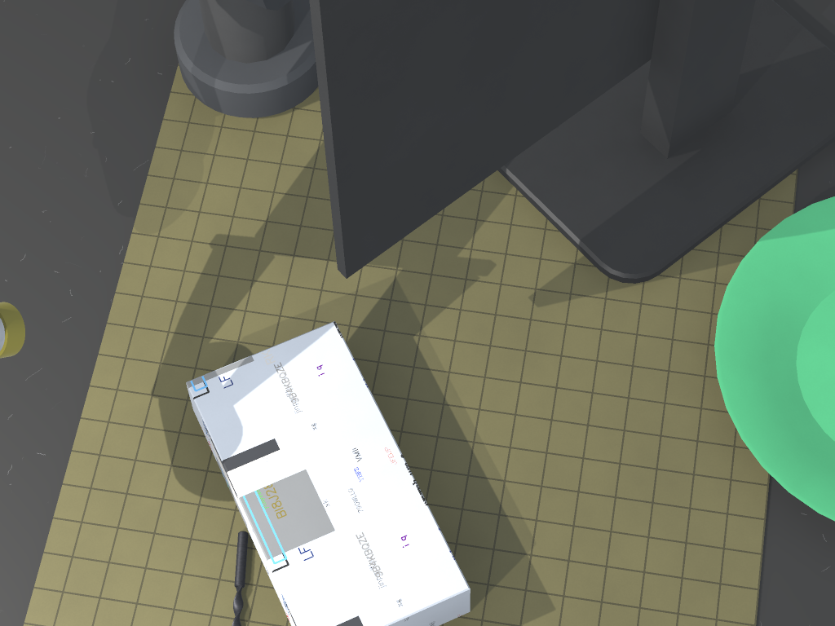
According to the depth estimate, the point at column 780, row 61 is 126 centimeters from the camera.
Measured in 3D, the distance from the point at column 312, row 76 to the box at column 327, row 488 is 29 centimeters.
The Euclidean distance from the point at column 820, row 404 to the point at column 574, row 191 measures 20 centimeters.
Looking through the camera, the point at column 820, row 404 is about 115 centimeters away.
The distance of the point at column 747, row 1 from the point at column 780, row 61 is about 13 centimeters.
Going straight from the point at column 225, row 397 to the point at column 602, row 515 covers 22 centimeters.
